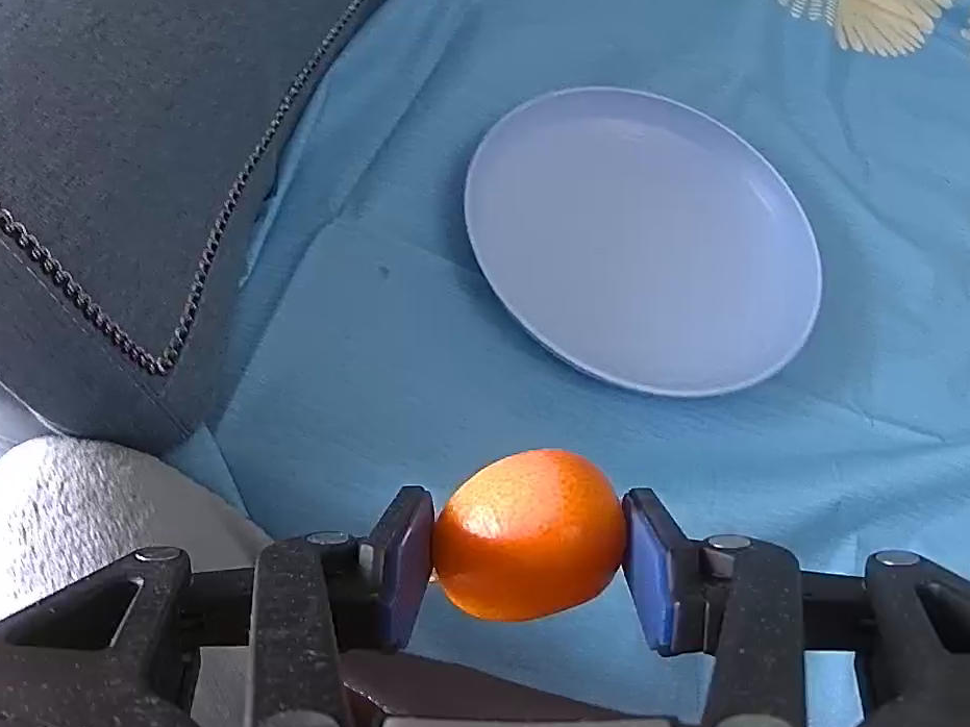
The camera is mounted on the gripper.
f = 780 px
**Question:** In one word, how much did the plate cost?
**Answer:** Unknown

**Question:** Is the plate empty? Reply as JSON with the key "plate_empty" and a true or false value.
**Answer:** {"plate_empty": true}

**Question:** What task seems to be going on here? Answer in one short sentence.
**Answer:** The gripper seems to be moving an orange fruit, perhaps to put it on the plate.

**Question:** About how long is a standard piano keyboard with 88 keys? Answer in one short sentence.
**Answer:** A standard 88-key piano keyboard is about 1.2 metres long.

**Question:** How wide must the gripper open to fit around the plate near x=643, y=242? Use cm.
**Answer:** 19.3 centimetres

